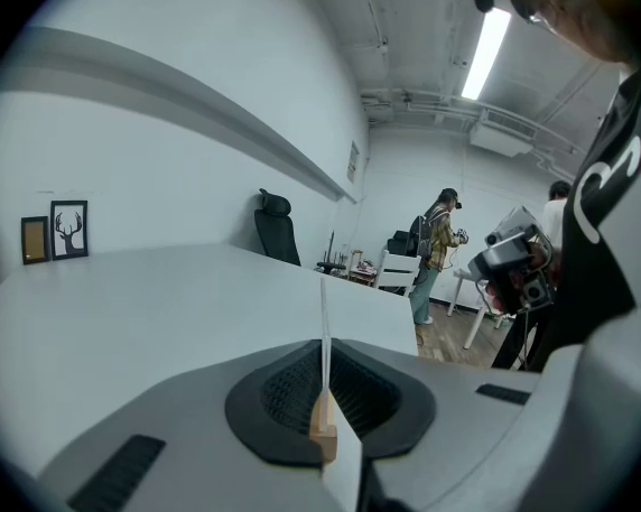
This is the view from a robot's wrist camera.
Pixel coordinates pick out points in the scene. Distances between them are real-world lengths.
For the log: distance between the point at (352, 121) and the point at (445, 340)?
about 2.81 metres
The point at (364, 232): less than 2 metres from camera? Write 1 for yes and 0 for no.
0
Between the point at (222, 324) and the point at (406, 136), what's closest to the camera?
the point at (222, 324)
